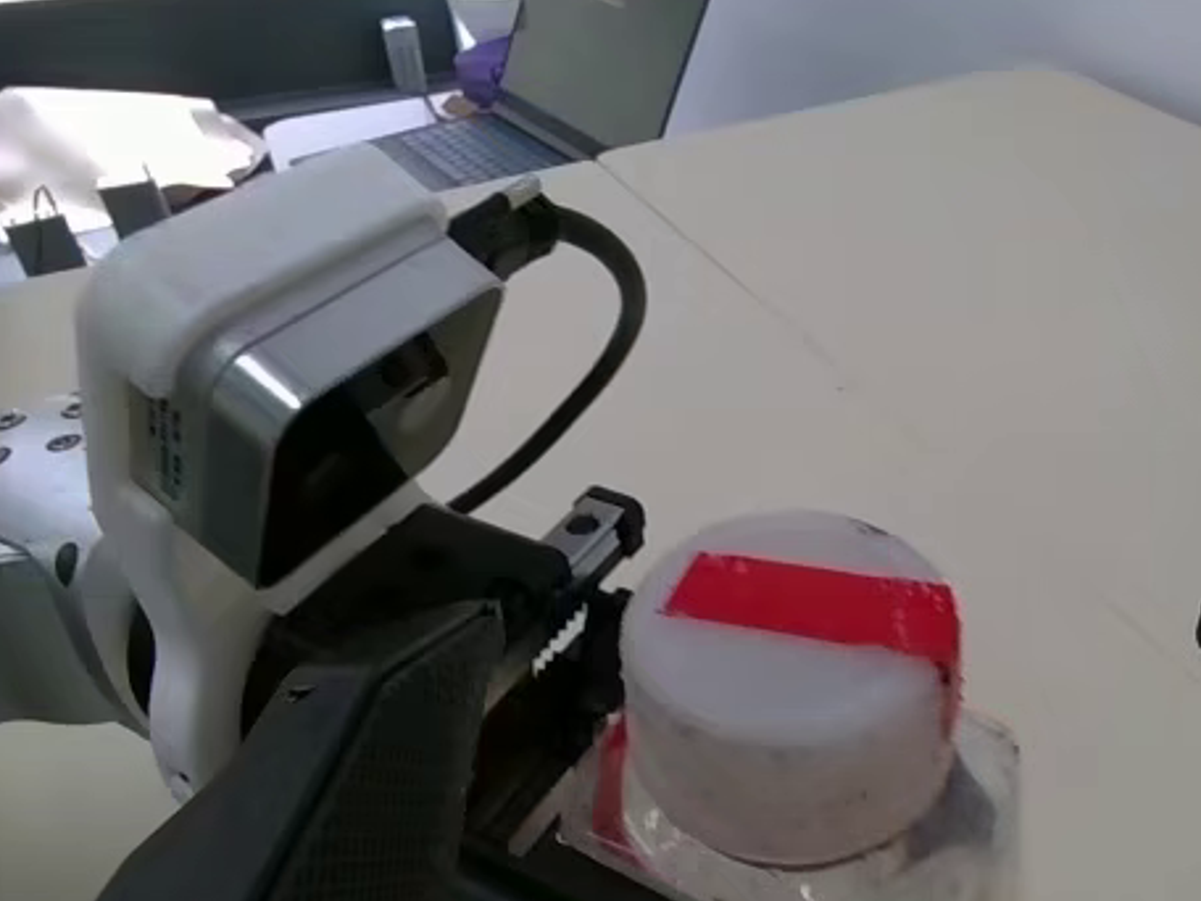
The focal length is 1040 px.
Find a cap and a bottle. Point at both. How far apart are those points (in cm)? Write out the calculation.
Cap: at (794, 638), depth: about 10.8 cm
Bottle: at (794, 773), depth: about 10.3 cm
Difference across the image: about 1.3 cm
Depth difference = 10.8 - 10.3 = 0.5 cm
Straight-line distance = sqrt(difference across the image^2 + depth difference^2) = sqrt(1.3^2 + 0.5^2) = 1.4 cm
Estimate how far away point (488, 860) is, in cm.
13.3
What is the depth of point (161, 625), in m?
0.15
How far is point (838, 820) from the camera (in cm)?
10.9
